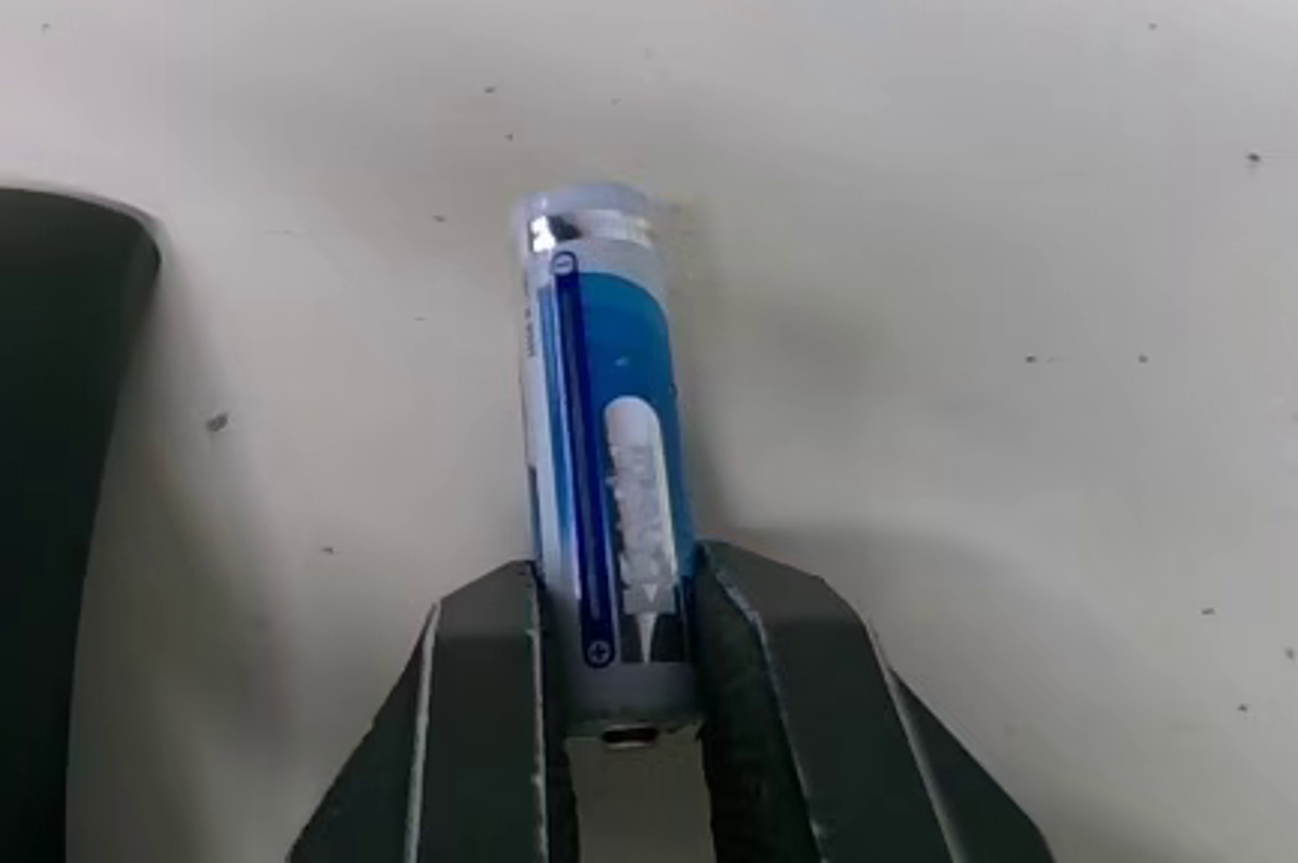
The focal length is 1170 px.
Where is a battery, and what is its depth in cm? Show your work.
Location: (598, 364)
Endpoints: (527, 470), (682, 457)
Span in pixels = √((682 - 527)² + (470 - 457)²) = 156 px
Actual span ≈ 1.3 cm
Depth = focal length · actual span / span in pixels = 1170 · 1.3 / 156 = 9.8 cm
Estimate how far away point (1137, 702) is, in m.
0.097
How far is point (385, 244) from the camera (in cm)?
12.1
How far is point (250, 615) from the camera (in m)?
0.106
